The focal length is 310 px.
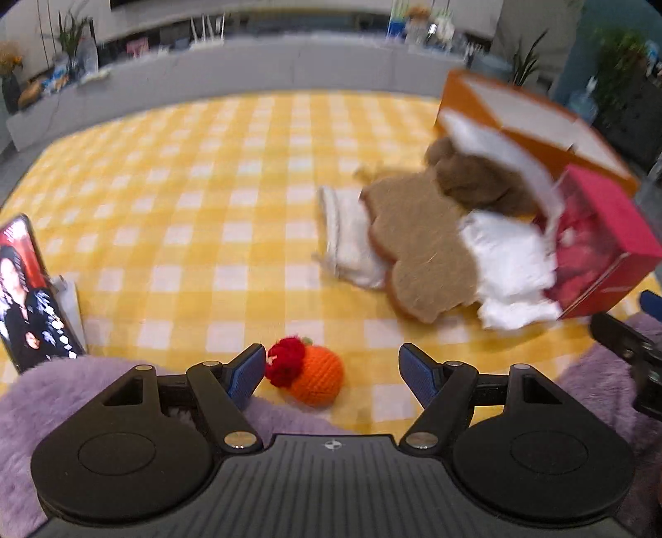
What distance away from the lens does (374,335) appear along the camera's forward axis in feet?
0.785

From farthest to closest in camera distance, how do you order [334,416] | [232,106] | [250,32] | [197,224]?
[250,32]
[232,106]
[197,224]
[334,416]

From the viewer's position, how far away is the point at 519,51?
1351 mm

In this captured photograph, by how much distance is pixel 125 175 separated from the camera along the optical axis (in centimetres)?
34.2

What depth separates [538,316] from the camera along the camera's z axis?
0.216 meters

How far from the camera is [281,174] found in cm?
34.9

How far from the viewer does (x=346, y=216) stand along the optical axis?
27.4 cm

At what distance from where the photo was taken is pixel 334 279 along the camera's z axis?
0.267m

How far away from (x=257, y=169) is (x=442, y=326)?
10.93 inches

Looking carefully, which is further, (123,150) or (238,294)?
(123,150)

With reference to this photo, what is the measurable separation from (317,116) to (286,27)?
1515 millimetres

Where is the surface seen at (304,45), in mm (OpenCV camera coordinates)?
(-147, -1202, 1249)

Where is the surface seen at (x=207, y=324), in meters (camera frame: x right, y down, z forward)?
(-0.103, 0.038, 0.234)

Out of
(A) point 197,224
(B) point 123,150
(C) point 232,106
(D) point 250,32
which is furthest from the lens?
(D) point 250,32

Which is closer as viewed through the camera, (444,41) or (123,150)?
(123,150)

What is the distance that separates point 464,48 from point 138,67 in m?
1.918

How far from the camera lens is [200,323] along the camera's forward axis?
0.765ft

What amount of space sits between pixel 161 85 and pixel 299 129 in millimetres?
1517

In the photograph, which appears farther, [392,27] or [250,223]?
[392,27]

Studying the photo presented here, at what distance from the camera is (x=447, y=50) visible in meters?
1.371

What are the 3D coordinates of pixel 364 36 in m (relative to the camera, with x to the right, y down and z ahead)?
(0.184, -1.404, 1.367)

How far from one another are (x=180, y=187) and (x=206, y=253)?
12.0 centimetres

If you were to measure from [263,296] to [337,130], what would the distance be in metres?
0.294
